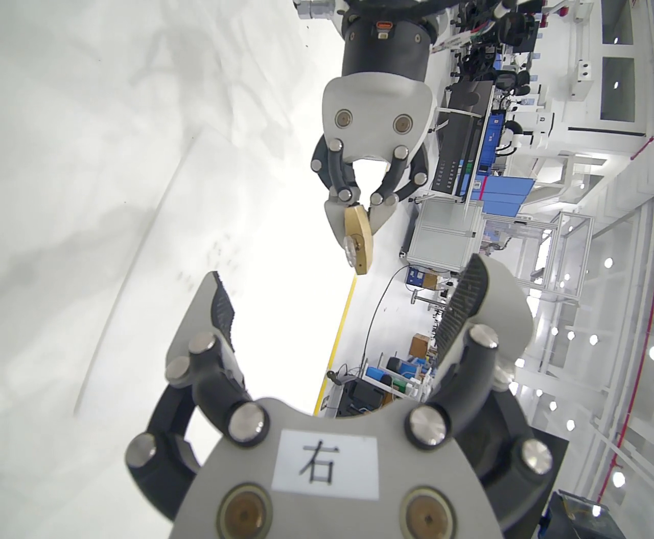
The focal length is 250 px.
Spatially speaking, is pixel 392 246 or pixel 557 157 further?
pixel 557 157

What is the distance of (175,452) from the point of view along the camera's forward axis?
61mm

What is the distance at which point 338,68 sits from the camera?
38.2cm

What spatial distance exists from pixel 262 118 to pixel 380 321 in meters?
3.31

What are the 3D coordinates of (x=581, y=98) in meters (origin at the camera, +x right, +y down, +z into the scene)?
(4.636, -2.859, 3.951)

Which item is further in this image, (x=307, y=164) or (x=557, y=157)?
(x=557, y=157)

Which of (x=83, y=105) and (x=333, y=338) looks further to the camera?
(x=333, y=338)

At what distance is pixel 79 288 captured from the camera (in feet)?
0.62

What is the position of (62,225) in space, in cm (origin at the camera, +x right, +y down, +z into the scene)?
(-20.0, -2.4, 17.2)

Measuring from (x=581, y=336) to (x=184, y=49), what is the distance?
6241 mm

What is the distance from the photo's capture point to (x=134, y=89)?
0.617 ft

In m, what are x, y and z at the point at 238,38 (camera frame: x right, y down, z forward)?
(-0.092, -0.231, 0.244)

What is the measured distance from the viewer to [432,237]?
3.45 m

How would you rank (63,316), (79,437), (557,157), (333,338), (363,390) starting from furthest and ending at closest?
(557,157)
(363,390)
(333,338)
(79,437)
(63,316)

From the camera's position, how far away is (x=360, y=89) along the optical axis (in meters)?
0.15

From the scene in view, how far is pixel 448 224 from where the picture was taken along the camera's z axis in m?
3.37

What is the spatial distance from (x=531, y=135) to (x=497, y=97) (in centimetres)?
75.2

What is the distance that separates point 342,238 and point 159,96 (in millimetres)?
204

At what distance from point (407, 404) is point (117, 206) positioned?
0.25m

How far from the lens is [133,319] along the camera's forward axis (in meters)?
0.23

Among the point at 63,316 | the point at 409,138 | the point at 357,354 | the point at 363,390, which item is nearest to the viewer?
the point at 409,138

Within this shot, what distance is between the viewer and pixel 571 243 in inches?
121.85

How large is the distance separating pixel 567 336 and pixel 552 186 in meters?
2.76
